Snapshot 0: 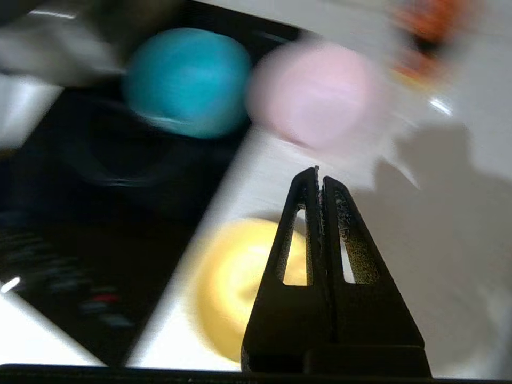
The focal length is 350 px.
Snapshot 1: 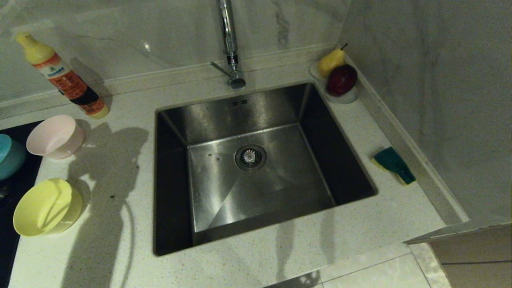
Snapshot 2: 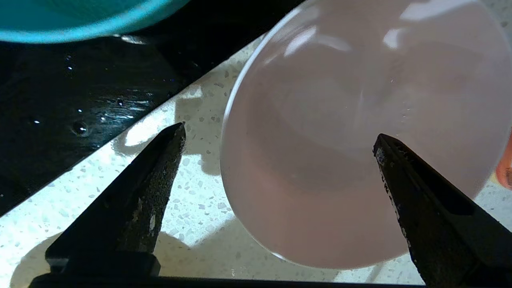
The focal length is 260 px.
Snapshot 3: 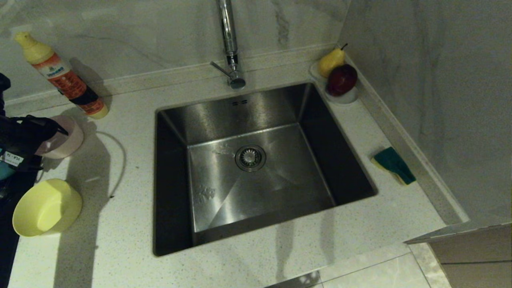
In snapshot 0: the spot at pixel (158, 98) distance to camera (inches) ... 16.0
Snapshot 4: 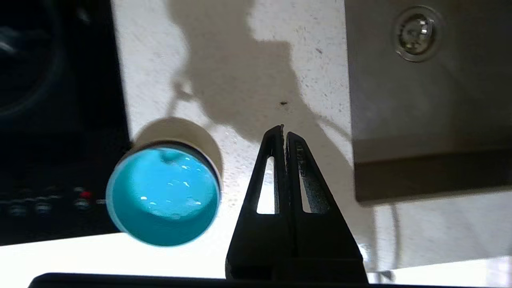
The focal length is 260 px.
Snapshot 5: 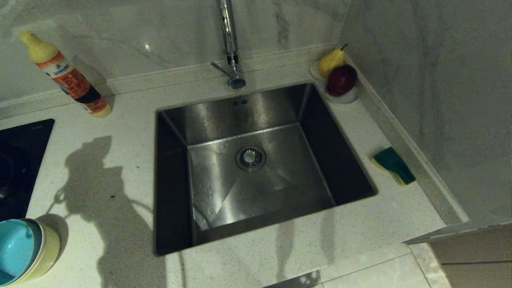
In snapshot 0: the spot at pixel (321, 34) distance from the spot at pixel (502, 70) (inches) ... 8.1
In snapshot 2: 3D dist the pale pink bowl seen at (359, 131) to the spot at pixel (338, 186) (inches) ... 1.4
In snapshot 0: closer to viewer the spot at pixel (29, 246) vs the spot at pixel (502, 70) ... spot at pixel (502, 70)
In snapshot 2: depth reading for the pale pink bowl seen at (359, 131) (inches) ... 6.1
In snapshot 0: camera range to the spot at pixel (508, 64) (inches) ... 13.9
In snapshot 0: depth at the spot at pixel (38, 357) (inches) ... 14.7
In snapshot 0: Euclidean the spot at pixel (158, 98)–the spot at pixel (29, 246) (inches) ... 8.8
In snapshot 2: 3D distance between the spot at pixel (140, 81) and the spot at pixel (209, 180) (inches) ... 2.4
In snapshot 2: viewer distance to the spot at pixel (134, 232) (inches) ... 2.8
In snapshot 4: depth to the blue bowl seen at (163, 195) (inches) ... 12.5
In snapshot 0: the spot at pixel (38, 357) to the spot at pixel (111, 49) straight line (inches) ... 13.4
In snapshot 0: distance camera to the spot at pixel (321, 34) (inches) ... 16.6
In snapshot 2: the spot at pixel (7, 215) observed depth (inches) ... 5.1
